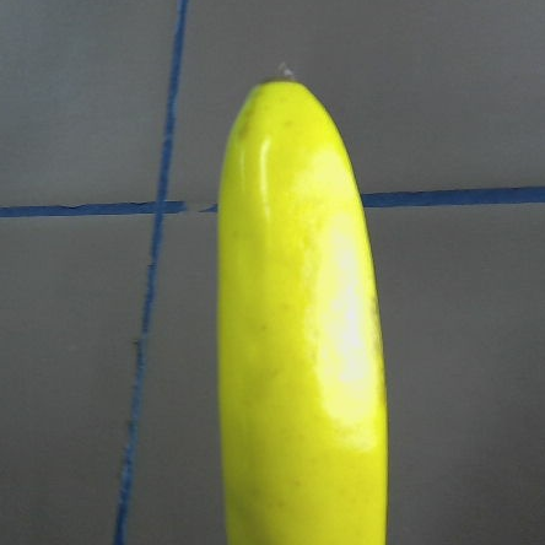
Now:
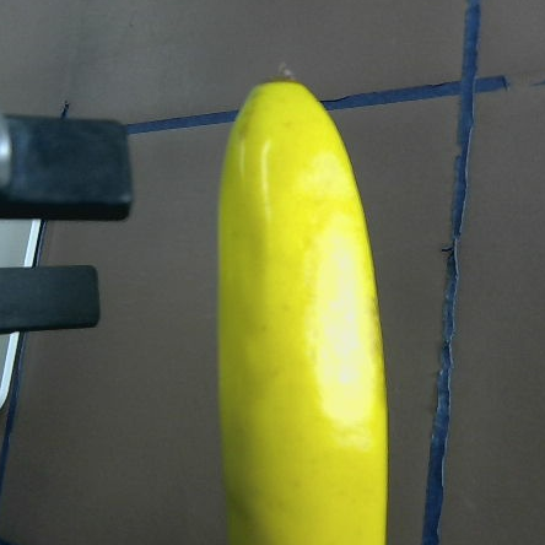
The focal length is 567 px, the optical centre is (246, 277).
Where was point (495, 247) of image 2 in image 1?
[168, 343]
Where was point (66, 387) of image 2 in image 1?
out of view
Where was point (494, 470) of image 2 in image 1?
[155, 527]
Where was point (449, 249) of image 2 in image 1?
[139, 343]
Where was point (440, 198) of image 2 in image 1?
[136, 299]
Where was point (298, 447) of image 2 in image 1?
moved
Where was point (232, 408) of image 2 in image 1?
moved
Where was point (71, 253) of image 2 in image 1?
out of view
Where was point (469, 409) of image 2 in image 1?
[143, 476]
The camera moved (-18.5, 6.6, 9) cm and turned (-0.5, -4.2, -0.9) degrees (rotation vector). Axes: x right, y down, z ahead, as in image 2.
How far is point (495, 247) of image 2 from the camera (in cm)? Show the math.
In image 1: (168, 343)
Lens distortion: small
Without the rotation = (168, 343) rotated by (0.5, 4.2, 0.9) degrees = (209, 337)
Disparity in x = 209 - 495 = -286 px
Pixels from centre = 209 - 246 = -37 px
Depth = (focal length * move right - pixels from centre * move ahead) / disparity = (567 * (-18.5) - (-37) * 9) / (-286) = (-10489.5 - (-333)) / (-286) = -10156.5 / (-286) = 35.5 cm
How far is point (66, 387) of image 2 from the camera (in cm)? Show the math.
In image 1: out of view, so can't triangulate
Depth ≈ 52.2 cm
